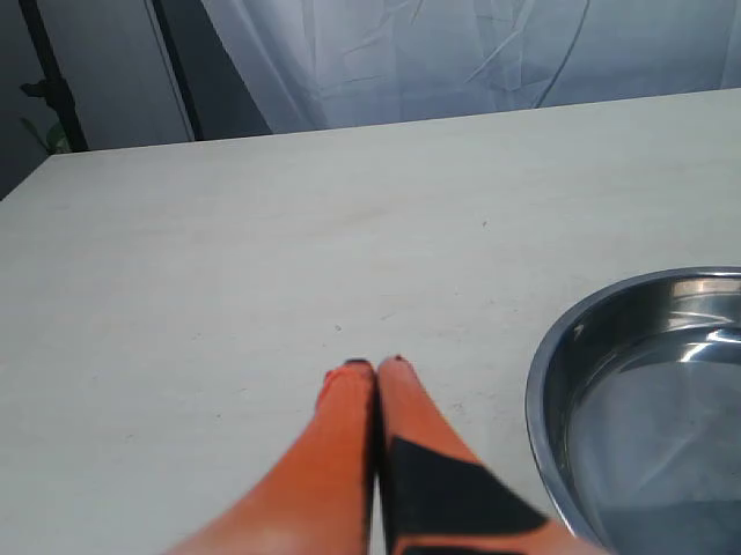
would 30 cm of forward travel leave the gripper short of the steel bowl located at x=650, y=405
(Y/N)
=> N
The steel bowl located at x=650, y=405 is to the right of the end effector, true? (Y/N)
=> Y
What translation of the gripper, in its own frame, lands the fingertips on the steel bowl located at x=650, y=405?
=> right 15.7 cm, down 12.4 cm, forward 17.3 cm
